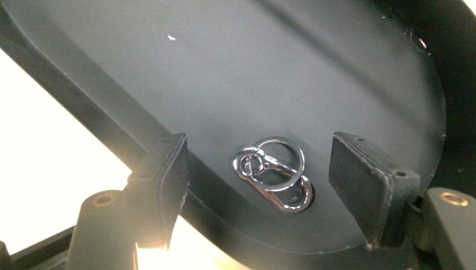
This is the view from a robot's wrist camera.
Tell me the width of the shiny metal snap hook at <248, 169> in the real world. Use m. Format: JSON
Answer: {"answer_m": 0.044}
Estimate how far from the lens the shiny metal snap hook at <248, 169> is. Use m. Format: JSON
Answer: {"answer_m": 0.136}
